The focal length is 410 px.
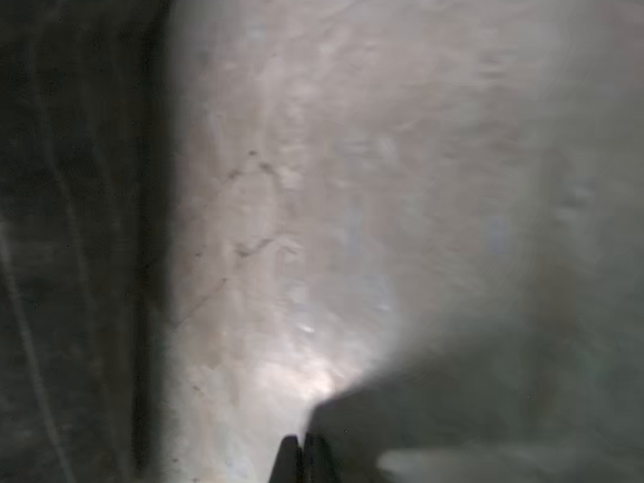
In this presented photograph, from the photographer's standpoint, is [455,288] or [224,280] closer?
[455,288]

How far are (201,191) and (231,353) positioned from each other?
40 mm

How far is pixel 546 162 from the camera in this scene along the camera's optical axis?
0.225 ft

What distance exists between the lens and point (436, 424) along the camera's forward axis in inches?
3.33

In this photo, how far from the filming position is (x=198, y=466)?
0.392 feet

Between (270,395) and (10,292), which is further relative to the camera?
(270,395)

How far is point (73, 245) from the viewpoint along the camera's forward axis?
8.1cm

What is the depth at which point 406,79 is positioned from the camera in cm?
7.6

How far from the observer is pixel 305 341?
9.5 centimetres

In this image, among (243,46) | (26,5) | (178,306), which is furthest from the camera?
(178,306)

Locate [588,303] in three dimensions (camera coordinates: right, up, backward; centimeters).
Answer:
(4.3, -0.9, -6.9)

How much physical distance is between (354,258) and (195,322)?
2.01 inches

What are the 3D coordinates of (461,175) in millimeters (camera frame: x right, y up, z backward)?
(25, 11, -75)

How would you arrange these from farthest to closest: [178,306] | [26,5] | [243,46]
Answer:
[178,306] > [243,46] > [26,5]

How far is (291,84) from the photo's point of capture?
0.086m

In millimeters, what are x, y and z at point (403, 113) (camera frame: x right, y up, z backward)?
(15, 23, -77)

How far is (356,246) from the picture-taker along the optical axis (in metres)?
0.086

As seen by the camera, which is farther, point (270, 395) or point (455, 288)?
point (270, 395)

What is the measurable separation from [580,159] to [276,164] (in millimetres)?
57

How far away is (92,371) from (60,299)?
2.1cm

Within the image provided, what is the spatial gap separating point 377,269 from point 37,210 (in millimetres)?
66

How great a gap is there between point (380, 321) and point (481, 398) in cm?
2.3

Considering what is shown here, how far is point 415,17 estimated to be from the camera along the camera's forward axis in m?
0.073
